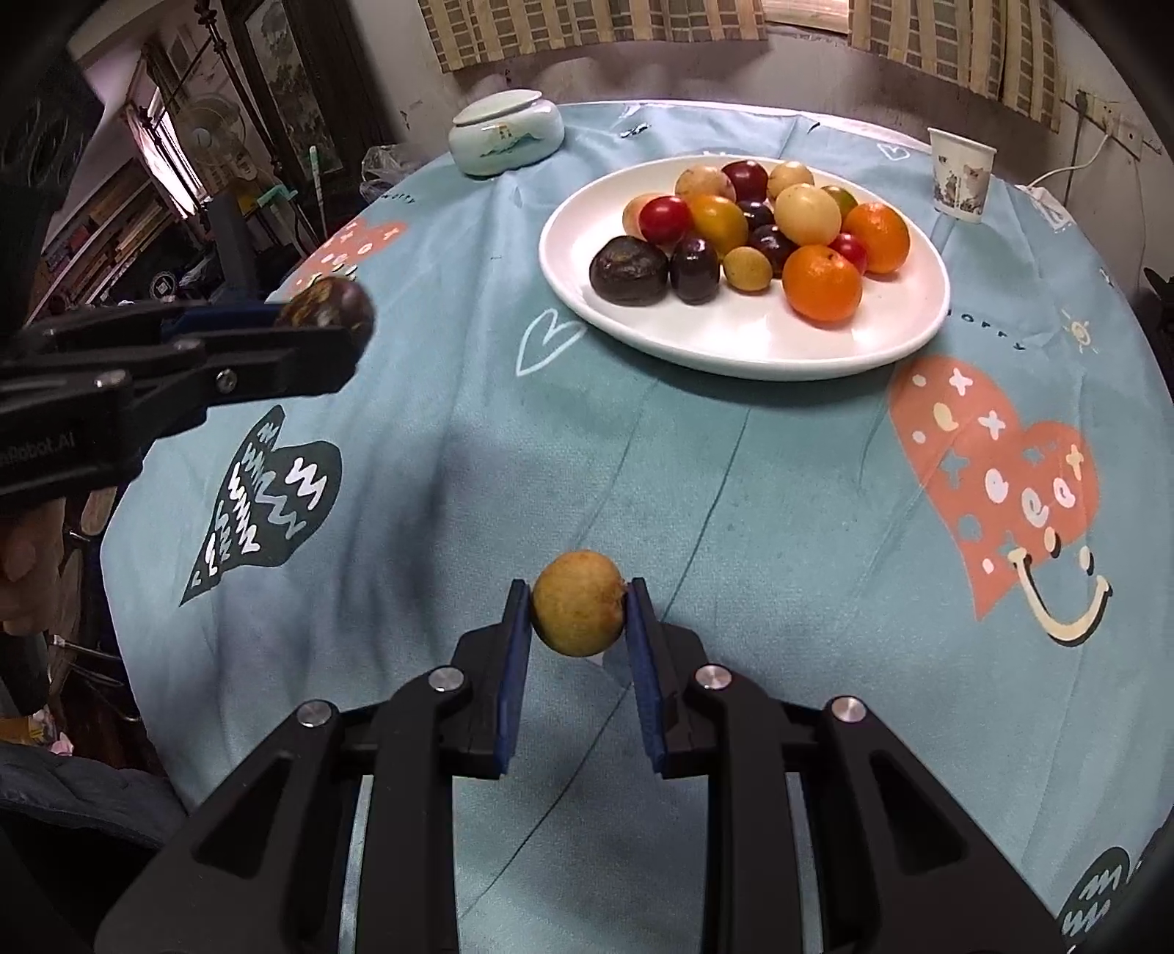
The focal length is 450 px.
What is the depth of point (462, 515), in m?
0.199
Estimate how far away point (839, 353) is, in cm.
19.4
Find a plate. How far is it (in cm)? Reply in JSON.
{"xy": [742, 331], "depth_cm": 21.5}
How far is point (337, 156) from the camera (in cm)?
110.7
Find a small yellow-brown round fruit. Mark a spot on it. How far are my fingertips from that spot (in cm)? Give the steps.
Where the fingertips would meet: pixel (584, 604), depth ≈ 12.9 cm
Small yellow-brown round fruit: pixel (577, 602), depth ≈ 10.9 cm
Ahead = object depth - fingertip depth = 10.9 - 12.9 = -2.0 cm
Right of the fingertips ≈ -0.2 cm
Down from the fingertips ≈ -0.6 cm
Straight-line distance = sqrt(ahead^2 + right^2 + down^2) = sqrt((-2.0)^2 + (-0.2)^2 + (-0.6)^2) = 2.1 cm
